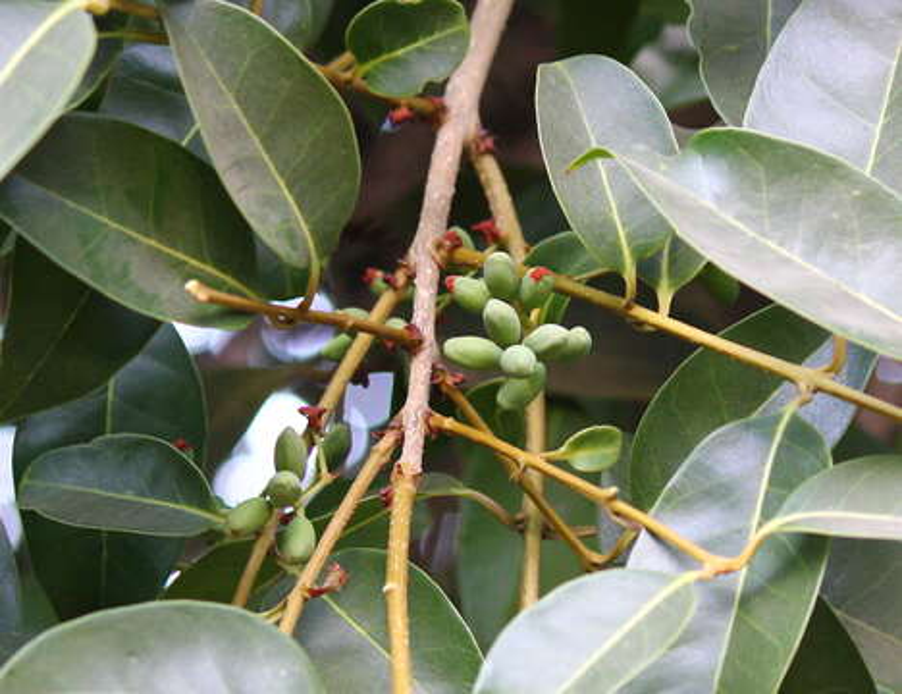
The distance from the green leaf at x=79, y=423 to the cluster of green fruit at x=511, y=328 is six inches.
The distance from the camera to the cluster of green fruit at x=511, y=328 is twenty-two inches.
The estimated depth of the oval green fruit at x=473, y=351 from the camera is twenty-two inches.
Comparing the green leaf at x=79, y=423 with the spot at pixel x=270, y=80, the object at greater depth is the green leaf at x=79, y=423.
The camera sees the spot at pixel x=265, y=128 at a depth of twenty-one inches.
